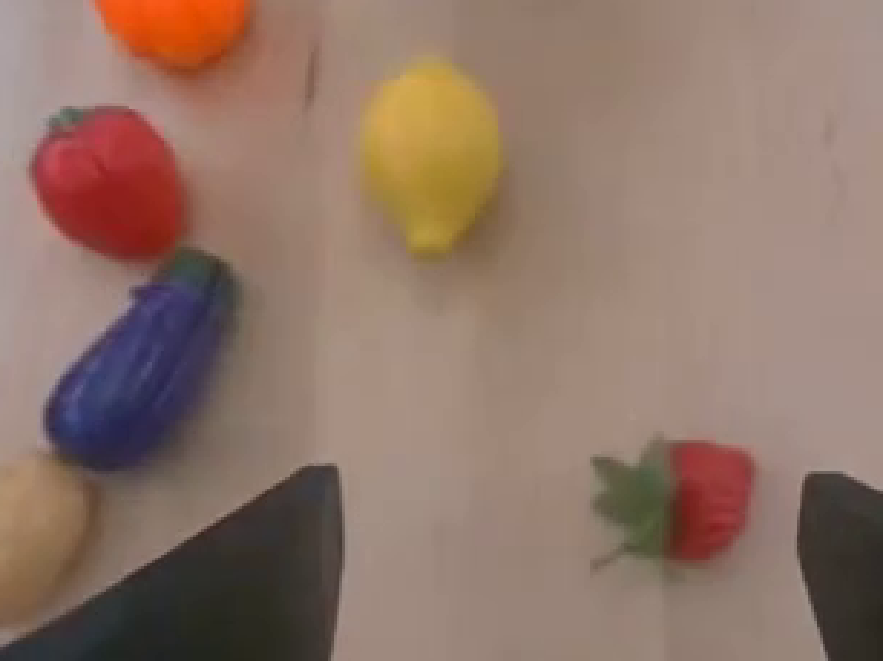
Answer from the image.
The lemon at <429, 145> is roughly 4.1 cm across.
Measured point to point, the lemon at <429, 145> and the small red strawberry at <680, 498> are 11.7 cm apart.
